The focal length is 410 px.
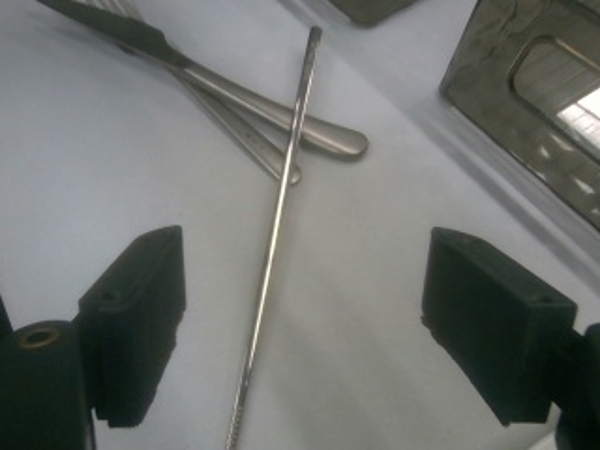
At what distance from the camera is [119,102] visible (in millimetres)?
225

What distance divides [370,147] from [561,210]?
0.096m

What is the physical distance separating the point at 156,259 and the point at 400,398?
12.4 cm

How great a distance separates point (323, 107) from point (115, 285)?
0.595ft

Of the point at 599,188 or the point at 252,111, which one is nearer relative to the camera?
the point at 599,188

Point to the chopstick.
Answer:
[276,222]

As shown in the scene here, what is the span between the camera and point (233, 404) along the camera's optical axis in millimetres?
160

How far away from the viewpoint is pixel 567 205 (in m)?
0.203

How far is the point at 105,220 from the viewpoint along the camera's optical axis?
0.192m

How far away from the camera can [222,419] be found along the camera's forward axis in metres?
0.157

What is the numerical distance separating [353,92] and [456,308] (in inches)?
6.73

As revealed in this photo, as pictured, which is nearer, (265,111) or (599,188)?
(599,188)

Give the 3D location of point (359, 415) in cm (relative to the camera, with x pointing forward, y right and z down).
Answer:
(16.1, 2.3, 7.4)

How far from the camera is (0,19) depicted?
9.90 inches

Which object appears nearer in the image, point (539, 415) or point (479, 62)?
point (539, 415)

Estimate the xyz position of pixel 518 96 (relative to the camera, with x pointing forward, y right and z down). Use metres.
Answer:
(0.193, 0.099, -0.059)

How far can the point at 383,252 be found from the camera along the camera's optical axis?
0.629 ft

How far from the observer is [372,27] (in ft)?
0.848
